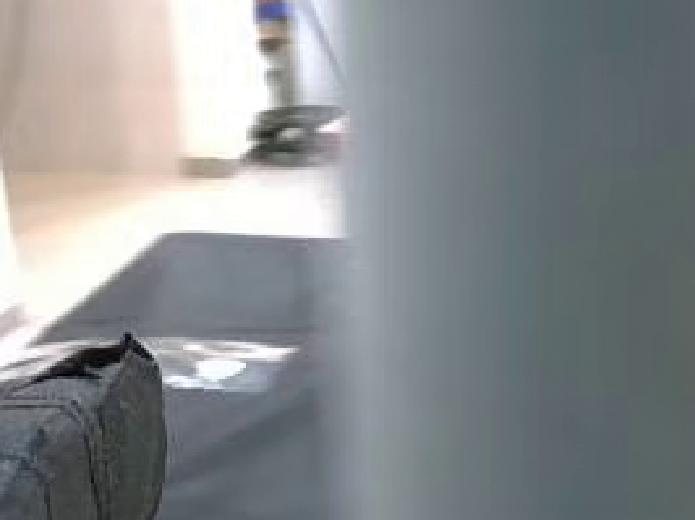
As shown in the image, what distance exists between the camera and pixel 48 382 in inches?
3.50

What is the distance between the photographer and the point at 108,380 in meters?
0.092

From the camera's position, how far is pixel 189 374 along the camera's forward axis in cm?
61.7

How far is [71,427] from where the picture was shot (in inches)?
3.24
